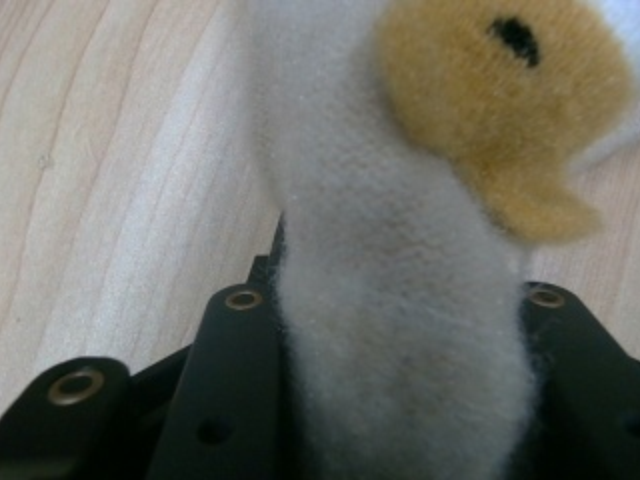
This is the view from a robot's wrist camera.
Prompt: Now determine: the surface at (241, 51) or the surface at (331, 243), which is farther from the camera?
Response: surface at (241, 51)

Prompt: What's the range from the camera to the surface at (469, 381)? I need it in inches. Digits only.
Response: 2.4

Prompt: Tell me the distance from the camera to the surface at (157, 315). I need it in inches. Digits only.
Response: 4.2

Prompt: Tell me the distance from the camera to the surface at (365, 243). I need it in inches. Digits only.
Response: 2.6

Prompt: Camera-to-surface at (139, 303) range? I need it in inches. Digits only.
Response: 4.3

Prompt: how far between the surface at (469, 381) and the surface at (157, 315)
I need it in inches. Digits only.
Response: 3.0

